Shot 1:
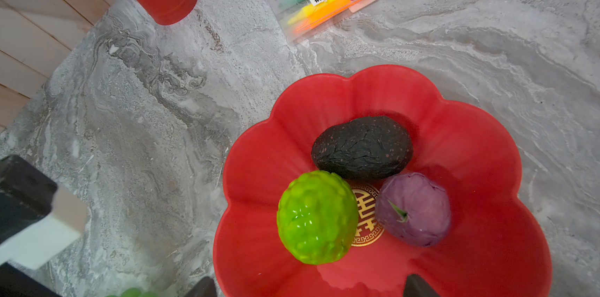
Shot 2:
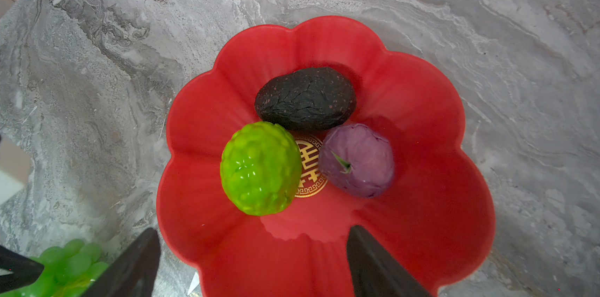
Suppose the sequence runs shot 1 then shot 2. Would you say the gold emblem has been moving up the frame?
yes
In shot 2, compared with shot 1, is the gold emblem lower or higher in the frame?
higher
